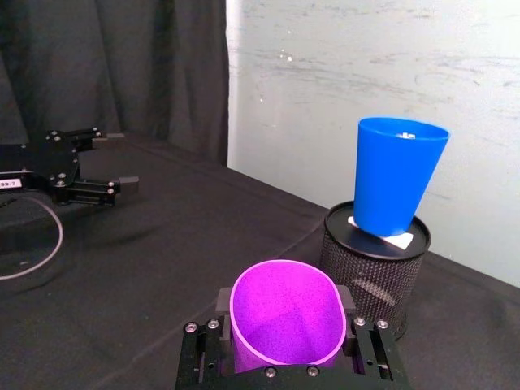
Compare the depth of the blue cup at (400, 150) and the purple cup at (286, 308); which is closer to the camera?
the purple cup

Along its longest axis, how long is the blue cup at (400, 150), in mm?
It comes to about 91 millimetres.

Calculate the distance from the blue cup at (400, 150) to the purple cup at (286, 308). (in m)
0.126 metres

